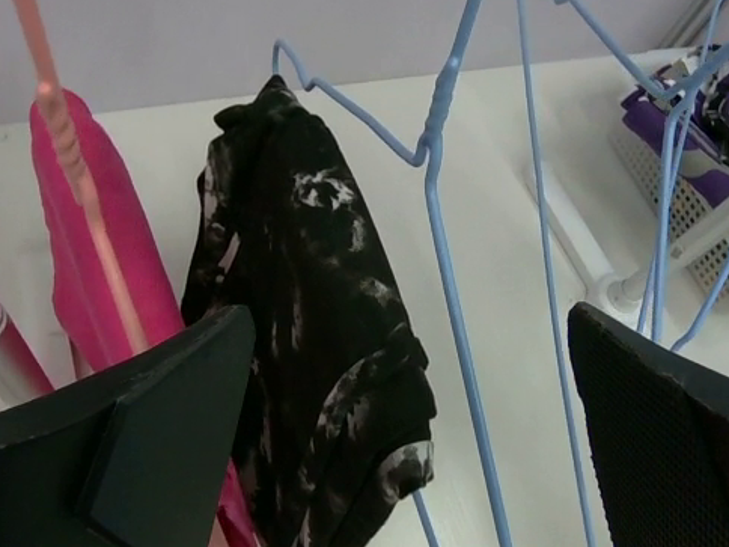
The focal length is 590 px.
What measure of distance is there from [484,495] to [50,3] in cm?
56.1

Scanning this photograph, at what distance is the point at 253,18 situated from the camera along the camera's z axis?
1.896 ft

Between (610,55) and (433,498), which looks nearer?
(433,498)

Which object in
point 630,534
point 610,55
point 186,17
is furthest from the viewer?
point 610,55

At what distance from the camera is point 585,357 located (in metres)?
0.130

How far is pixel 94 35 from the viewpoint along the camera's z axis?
1.763ft

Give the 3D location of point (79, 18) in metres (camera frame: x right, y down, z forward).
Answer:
(-0.251, -0.224, 0.518)

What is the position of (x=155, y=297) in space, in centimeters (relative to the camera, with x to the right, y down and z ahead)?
(-9.7, 1.1, 28.0)

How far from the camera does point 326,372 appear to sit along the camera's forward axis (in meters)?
0.291

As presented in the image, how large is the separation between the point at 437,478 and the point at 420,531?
0.045 m

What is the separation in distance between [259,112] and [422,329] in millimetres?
298

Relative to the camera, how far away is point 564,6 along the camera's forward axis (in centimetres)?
70.9

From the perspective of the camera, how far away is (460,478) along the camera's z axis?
52.2 cm

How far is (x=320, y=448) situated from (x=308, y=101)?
47.8cm

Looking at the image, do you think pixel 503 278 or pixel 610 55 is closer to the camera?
pixel 503 278

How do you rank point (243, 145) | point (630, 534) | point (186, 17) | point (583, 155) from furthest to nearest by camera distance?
1. point (583, 155)
2. point (186, 17)
3. point (243, 145)
4. point (630, 534)

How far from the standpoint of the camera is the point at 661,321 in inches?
24.62

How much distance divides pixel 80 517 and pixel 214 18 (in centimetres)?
57.0

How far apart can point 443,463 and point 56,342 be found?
1.120ft

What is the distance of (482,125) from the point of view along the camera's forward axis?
72.0cm

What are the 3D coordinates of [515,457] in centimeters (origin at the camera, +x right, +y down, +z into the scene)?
(13.9, 16.8, 53.9)

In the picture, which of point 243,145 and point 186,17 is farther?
point 186,17

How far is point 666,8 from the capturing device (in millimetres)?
781
